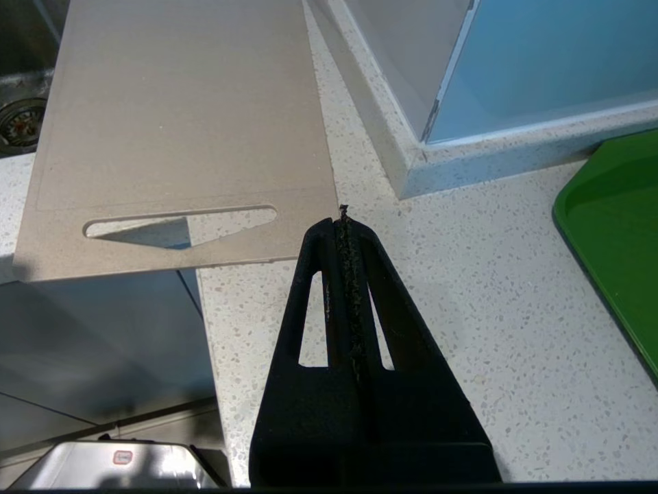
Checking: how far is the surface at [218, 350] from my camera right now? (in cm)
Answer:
The distance from the camera to the surface at [218, 350] is 30.6 cm.
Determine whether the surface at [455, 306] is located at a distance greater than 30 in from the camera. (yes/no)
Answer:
no
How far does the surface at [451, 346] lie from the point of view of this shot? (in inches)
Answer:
In this image, the depth of the surface at [451, 346] is roughly 12.5 in.
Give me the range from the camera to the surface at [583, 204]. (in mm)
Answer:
From where the picture was taken, the surface at [583, 204] is about 380 mm away.
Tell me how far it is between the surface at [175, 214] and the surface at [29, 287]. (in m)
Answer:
Taking depth into account, the surface at [175, 214] and the surface at [29, 287] are 0.171 m apart.
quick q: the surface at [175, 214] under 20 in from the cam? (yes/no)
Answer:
yes
